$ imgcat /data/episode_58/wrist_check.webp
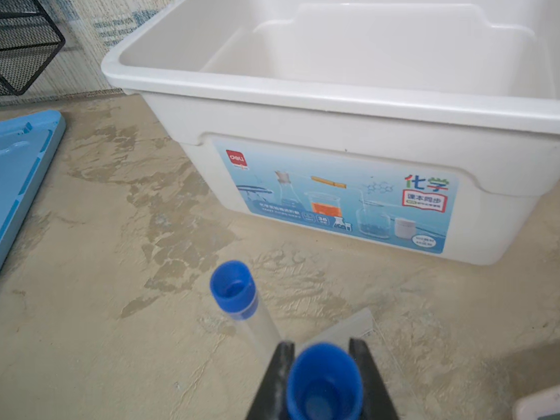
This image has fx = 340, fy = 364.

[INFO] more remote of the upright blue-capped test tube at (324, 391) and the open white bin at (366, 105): The open white bin
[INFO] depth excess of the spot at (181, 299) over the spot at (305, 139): 4.3 inches
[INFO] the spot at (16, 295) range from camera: 14.8 inches
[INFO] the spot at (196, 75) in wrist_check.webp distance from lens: 8.2 inches
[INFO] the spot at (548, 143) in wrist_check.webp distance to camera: 5.9 inches
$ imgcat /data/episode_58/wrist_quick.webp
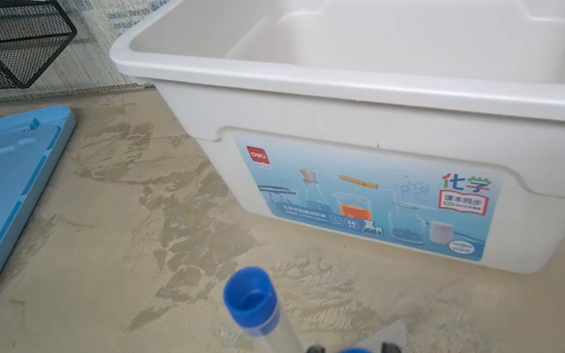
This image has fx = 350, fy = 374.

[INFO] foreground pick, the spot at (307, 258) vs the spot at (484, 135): The spot at (484, 135)
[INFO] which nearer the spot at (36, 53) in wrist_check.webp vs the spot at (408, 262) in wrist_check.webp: The spot at (408, 262) in wrist_check.webp
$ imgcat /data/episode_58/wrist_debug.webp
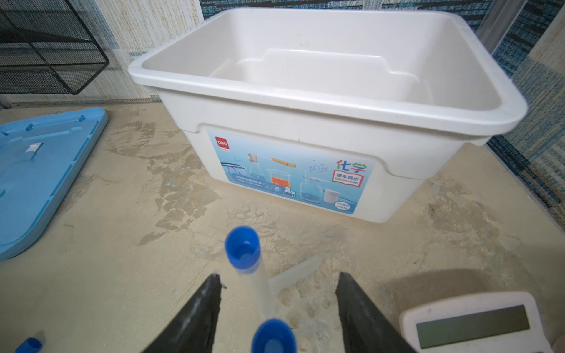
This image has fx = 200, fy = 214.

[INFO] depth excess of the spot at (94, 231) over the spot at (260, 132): 3.3 inches
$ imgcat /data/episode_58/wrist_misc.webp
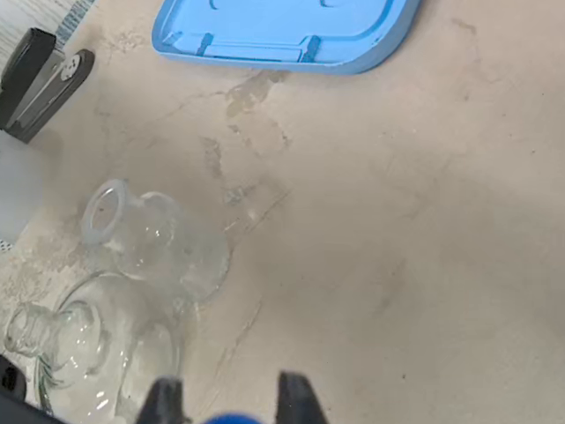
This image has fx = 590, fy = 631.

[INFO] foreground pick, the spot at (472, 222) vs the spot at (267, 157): The spot at (472, 222)
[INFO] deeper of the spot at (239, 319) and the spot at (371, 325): The spot at (239, 319)
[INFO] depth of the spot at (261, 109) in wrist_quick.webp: 8.7 inches
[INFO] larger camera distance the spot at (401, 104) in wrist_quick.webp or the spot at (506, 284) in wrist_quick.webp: The spot at (506, 284) in wrist_quick.webp
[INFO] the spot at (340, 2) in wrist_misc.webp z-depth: 14.5 inches
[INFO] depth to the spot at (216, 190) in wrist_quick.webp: 15.8 inches
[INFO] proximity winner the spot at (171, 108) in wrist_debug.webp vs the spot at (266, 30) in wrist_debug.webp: The spot at (171, 108) in wrist_debug.webp
